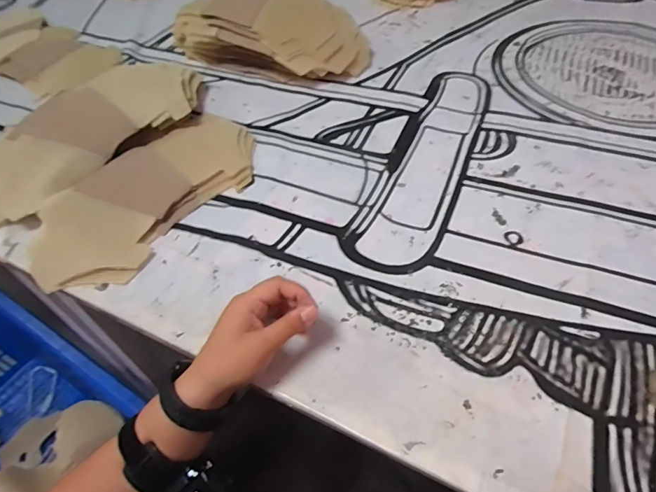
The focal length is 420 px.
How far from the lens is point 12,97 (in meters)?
0.821

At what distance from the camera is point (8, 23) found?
3.330 feet

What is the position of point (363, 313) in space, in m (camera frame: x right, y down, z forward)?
(0.036, 0.070, 0.436)

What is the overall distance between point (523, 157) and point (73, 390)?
1355mm

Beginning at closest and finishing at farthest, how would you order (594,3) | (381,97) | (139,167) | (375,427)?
(375,427) → (139,167) → (381,97) → (594,3)

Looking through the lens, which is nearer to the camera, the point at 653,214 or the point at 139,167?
the point at 653,214

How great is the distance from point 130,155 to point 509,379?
0.552 m

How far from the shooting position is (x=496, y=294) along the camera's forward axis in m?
0.443

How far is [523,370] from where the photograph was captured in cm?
38.8

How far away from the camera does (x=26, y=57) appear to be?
83.6 centimetres

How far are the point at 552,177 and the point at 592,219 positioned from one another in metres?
0.081

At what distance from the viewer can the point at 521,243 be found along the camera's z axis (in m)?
0.486

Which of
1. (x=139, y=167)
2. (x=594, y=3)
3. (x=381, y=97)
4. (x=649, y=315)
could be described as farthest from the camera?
(x=594, y=3)

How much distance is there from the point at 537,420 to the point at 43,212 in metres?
0.593

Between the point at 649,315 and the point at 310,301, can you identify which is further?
the point at 649,315

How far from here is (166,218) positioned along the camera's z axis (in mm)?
535

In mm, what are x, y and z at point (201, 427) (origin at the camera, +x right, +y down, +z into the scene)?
(-111, 159, 368)

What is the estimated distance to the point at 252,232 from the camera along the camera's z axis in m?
0.516

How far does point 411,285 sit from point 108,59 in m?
0.792

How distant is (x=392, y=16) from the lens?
0.899 m

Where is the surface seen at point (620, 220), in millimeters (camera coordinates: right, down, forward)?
(337, -29, 493)

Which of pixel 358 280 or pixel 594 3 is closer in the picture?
pixel 358 280

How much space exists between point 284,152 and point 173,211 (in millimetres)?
184
